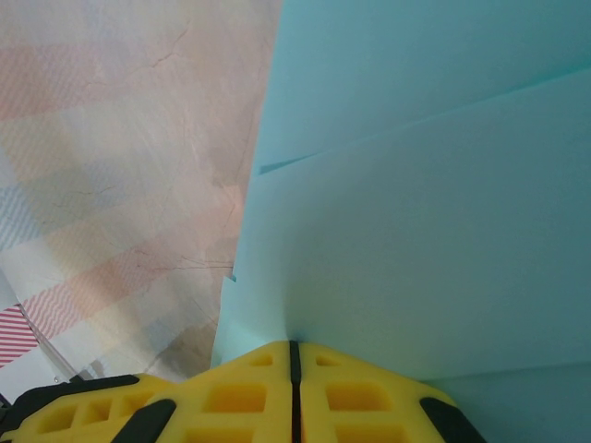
What's the range from the camera to pixel (214, 218)?
a: 94 mm
b: 54 mm

a: 94 mm

How far from the camera would you say pixel (152, 352) is?
a: 183 mm
b: 115 mm

a: 183 mm

how much behind pixel (358, 273) is pixel (163, 290)
a: 118 mm
b: 69 mm

b: 69 mm

